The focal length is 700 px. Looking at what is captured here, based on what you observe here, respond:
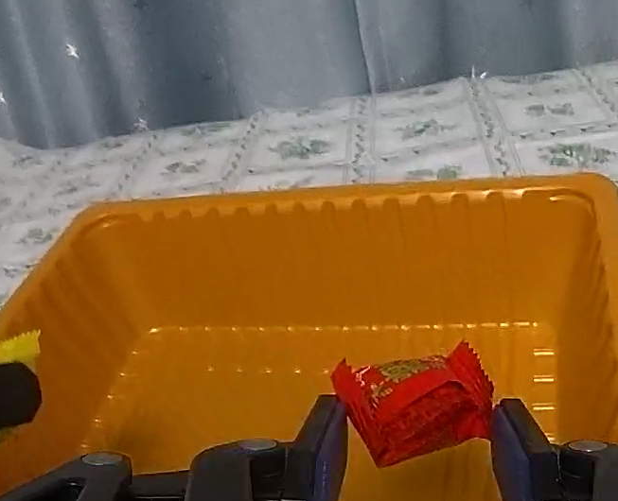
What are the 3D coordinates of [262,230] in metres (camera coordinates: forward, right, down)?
(0.337, -0.022, -0.010)

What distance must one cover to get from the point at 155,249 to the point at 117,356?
0.194ft

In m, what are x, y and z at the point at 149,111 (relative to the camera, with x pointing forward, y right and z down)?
(0.741, -0.174, -0.148)

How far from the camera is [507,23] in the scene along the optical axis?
2.153 ft

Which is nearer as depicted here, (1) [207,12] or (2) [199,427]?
(2) [199,427]

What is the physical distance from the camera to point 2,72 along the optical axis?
2.265 feet

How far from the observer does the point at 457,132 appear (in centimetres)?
51.7

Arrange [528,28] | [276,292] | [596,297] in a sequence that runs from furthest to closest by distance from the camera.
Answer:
[528,28], [276,292], [596,297]

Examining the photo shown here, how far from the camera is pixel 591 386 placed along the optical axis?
23.5cm

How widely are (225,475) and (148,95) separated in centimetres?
69.4

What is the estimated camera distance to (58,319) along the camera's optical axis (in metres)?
0.329

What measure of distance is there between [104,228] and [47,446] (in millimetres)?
117

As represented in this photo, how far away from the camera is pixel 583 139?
0.471 meters

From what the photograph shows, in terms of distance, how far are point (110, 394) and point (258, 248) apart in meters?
0.106

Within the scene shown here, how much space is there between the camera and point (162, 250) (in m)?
0.359

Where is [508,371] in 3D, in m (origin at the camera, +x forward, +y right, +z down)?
(0.296, 0.086, 0.053)

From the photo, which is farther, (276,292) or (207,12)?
(207,12)

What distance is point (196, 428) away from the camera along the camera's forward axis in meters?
0.313

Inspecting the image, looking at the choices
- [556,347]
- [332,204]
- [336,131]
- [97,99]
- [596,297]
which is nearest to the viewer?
[596,297]

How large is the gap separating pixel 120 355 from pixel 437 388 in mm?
252

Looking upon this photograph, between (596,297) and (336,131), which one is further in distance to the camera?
(336,131)

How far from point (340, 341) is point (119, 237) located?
0.127 m

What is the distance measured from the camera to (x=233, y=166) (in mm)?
551
